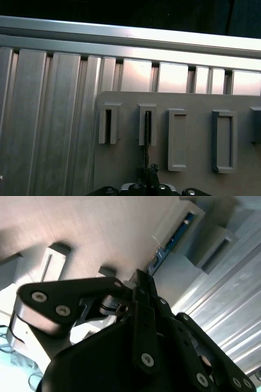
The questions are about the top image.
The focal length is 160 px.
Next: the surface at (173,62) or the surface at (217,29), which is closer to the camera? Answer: The surface at (173,62)
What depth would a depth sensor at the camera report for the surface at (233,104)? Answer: 0.166 m
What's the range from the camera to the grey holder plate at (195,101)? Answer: 0.166 m
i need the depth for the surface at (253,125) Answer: 0.159 m
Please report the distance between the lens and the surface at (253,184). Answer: 0.162 m
